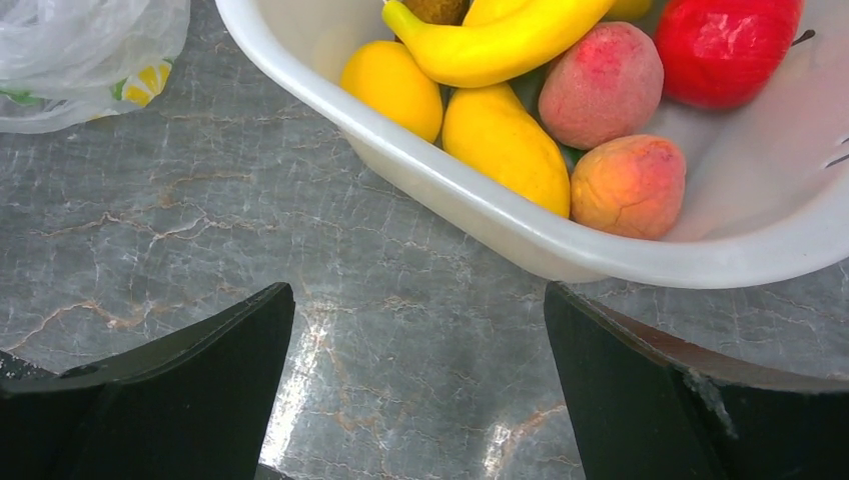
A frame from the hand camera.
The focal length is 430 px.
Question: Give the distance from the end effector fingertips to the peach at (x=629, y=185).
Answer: 0.140 m

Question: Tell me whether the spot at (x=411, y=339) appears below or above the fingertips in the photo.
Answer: below

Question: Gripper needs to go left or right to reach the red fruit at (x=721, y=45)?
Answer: right

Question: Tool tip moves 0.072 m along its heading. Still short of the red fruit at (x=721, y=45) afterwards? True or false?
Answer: true

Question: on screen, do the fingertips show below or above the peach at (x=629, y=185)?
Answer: below

